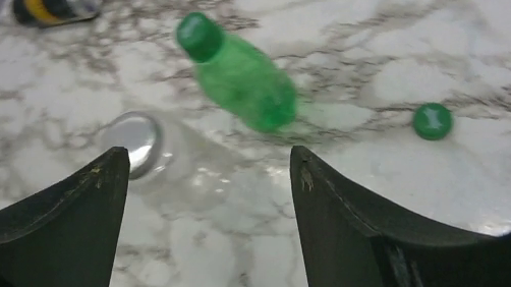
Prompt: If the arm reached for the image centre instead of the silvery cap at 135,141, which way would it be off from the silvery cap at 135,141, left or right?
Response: right

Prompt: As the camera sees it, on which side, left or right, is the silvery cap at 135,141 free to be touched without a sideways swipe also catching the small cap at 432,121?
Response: left

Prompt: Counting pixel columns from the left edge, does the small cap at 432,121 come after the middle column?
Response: yes

